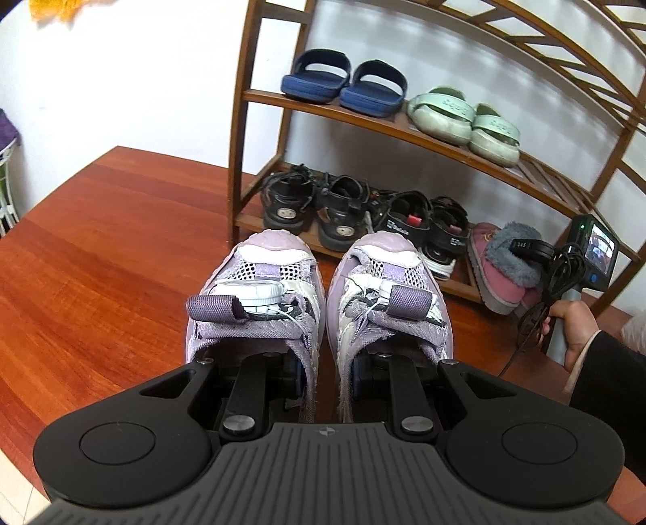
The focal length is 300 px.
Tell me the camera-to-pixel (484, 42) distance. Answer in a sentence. The distance between the lens and pixel (484, 42) is 36.5 cm.
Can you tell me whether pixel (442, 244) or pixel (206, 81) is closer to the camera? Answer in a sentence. Of pixel (442, 244) and pixel (206, 81), the shallower in depth is pixel (442, 244).
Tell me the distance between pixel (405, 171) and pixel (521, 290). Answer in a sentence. The segment joining pixel (405, 171) and pixel (521, 290) has a length of 31.9 cm.
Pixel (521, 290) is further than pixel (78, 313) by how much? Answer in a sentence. Relative to pixel (78, 313), pixel (521, 290) is further back by 9.0 cm.
